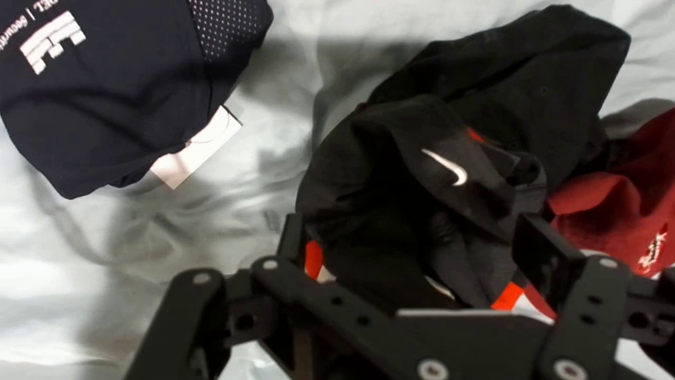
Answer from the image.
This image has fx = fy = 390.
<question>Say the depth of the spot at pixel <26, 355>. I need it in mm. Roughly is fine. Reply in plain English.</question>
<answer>Depth: 394 mm.</answer>
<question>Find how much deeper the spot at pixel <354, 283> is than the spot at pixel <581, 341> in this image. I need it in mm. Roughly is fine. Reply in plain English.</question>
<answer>The spot at pixel <354, 283> sits 139 mm further back.</answer>
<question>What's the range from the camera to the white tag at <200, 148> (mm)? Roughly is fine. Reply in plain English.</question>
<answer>Maybe 324 mm.</answer>
